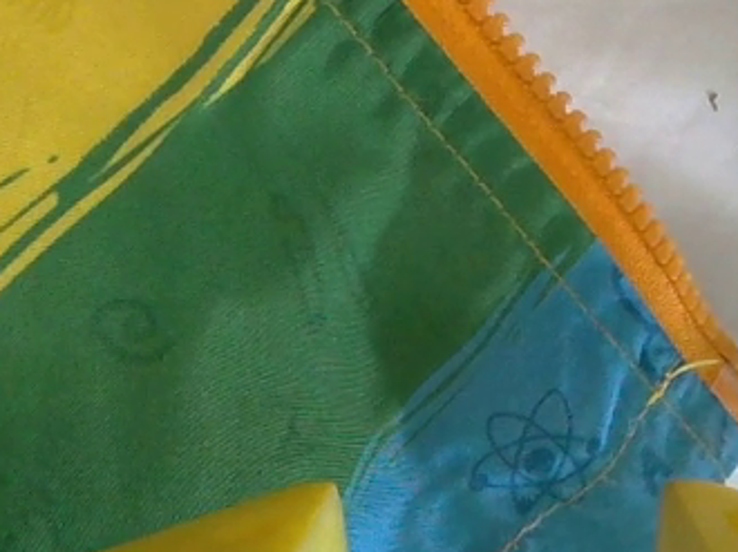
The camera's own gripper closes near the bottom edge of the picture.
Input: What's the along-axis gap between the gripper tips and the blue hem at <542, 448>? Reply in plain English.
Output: About 1in, forward only.
